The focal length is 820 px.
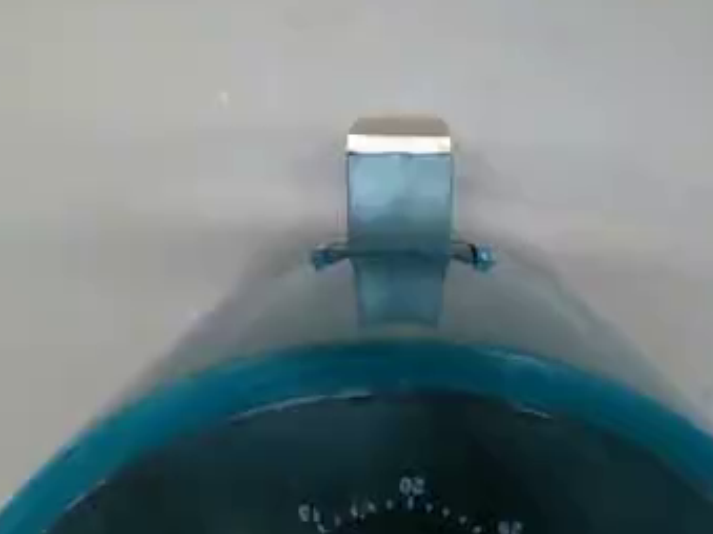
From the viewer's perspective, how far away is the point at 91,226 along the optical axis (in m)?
0.42

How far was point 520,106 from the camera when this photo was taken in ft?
1.32

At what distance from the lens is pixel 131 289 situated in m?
0.42

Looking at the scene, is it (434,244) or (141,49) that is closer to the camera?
(434,244)

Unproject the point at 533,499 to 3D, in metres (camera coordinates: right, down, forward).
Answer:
(0.033, 0.044, 0.150)

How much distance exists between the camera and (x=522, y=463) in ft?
0.49

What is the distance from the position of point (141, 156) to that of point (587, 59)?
0.23m

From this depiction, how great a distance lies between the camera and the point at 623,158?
40.1 centimetres

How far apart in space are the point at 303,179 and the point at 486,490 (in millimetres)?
281

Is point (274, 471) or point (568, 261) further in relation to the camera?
point (568, 261)

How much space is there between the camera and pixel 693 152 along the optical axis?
0.40 metres

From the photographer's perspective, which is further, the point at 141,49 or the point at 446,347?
the point at 141,49

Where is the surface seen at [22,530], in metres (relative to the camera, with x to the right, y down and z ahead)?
(-0.067, 0.053, 0.160)

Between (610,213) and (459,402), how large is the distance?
0.28 m

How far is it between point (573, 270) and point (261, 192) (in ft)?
0.53

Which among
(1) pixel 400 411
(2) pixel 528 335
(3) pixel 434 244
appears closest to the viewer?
(1) pixel 400 411

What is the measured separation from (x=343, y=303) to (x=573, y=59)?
255 mm

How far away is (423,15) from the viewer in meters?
0.40

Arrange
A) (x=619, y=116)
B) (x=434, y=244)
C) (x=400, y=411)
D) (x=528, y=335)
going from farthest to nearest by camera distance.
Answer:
(x=619, y=116), (x=434, y=244), (x=528, y=335), (x=400, y=411)

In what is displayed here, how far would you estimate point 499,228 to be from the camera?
0.41m

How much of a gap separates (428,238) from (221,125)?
0.18 metres

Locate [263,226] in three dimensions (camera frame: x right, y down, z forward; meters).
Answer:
(-0.047, -0.020, 0.416)

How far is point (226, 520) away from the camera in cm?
15.4
